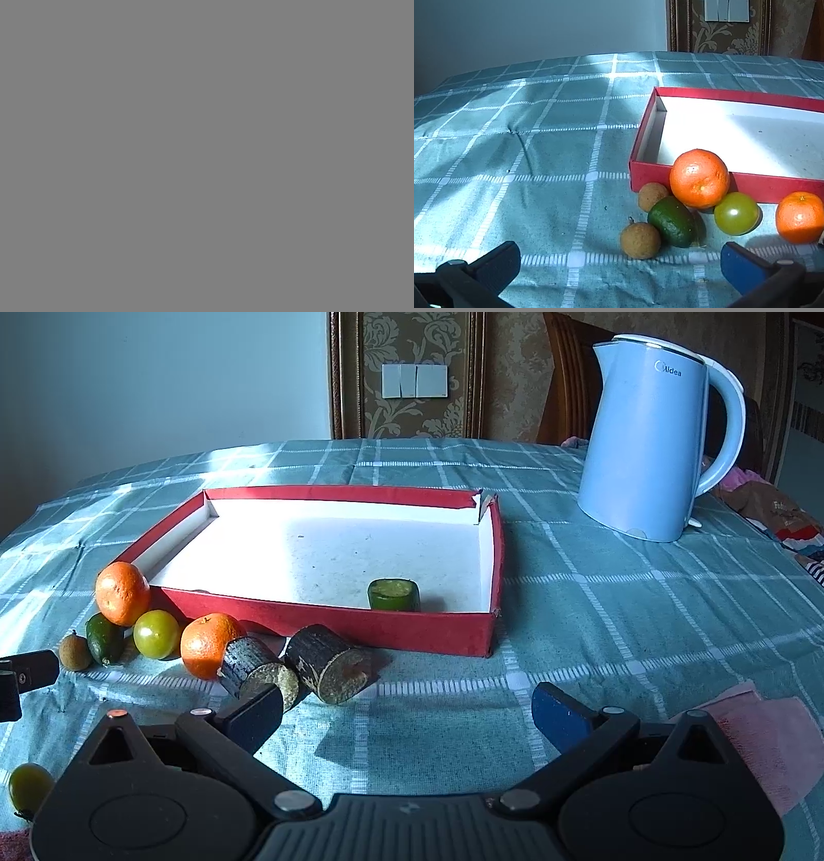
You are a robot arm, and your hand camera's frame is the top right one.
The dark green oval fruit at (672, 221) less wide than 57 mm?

Yes

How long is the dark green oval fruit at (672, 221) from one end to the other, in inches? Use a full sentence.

Measured along its longest side, the dark green oval fruit at (672, 221) is about 1.7 in.

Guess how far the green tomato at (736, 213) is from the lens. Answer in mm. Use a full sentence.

The depth of the green tomato at (736, 213) is 214 mm.

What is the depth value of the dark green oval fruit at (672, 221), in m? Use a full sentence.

The dark green oval fruit at (672, 221) has a depth from the camera of 0.214 m.

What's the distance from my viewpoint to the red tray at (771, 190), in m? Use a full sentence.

From the viewpoint of this photo, the red tray at (771, 190) is 0.238 m away.

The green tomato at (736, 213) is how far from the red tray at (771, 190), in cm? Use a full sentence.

A string stretched from the red tray at (771, 190) to the green tomato at (736, 213) would measure 5.2 cm.

